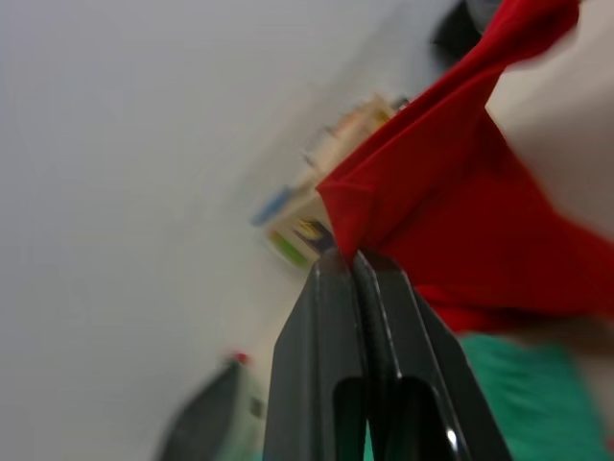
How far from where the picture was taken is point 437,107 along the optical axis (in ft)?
0.330

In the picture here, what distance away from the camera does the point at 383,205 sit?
10.4cm

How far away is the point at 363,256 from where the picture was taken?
0.272 ft

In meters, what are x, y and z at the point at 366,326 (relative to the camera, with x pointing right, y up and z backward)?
(0.011, -0.018, -0.071)

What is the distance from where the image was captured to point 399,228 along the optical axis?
117 millimetres

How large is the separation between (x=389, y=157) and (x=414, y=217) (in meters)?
0.028

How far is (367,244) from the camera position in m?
0.105

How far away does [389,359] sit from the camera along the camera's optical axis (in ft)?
0.200

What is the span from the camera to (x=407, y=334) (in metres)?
0.064

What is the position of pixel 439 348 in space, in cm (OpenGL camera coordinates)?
(2.2, -2.0, -6.3)

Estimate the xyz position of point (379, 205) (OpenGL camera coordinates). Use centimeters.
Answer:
(1.9, 0.7, -10.1)

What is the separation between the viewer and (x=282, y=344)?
68 mm

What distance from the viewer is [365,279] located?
0.078 m
